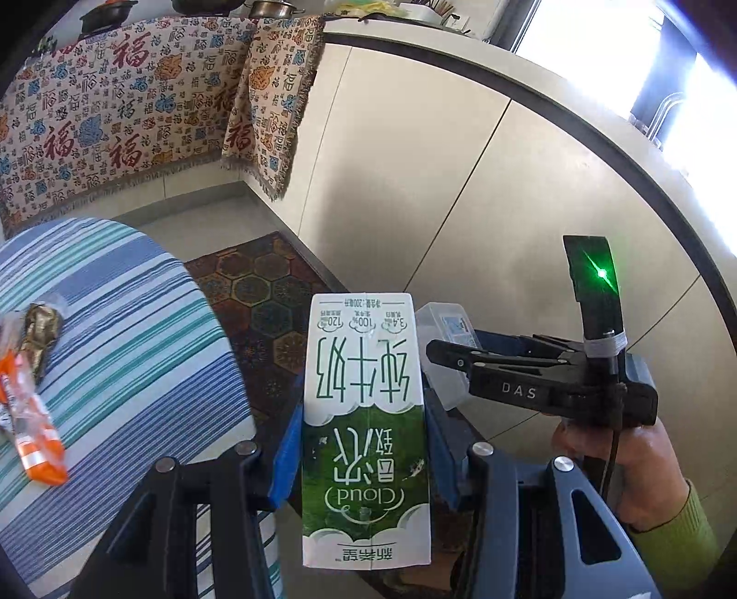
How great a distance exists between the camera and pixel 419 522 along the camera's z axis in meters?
0.083

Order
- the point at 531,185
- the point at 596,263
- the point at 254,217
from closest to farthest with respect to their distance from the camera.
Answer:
the point at 596,263
the point at 531,185
the point at 254,217

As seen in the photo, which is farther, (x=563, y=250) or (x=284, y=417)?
(x=563, y=250)

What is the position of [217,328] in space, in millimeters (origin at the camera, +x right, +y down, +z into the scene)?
(-122, 9, 213)

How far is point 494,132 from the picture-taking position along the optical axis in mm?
364

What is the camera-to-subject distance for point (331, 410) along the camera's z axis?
105 mm

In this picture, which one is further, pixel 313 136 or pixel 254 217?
pixel 254 217

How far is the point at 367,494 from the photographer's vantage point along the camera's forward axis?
3.48 inches

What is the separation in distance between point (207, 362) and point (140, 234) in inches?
7.80

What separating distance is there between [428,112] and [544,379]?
1.683 feet

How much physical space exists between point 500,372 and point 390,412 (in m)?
0.082

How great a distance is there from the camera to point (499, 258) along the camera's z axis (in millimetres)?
461

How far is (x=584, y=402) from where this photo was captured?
11.4 centimetres

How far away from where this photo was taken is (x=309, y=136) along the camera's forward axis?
64.9cm

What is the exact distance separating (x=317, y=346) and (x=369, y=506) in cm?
6.9

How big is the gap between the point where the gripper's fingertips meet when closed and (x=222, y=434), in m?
0.111

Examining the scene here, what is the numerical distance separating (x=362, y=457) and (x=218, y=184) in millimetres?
1154

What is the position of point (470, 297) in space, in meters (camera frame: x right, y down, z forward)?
(0.212, -0.042, 0.536)

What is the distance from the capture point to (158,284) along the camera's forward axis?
0.215 metres

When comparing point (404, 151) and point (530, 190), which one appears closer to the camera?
point (530, 190)

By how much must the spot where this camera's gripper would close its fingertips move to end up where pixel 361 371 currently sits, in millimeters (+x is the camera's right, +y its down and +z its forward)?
(-1, -13, -18)

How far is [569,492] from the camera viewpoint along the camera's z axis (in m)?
0.049

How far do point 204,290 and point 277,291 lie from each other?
0.230 meters

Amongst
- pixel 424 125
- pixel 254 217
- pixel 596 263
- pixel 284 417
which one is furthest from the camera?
pixel 254 217

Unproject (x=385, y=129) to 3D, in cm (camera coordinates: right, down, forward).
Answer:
(4.4, -39.6, 49.9)

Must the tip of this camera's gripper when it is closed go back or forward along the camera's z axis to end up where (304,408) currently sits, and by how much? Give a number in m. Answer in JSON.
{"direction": "back", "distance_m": 0.025}

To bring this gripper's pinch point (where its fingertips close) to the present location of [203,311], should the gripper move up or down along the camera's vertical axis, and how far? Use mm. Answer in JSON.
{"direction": "up", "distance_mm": 40}
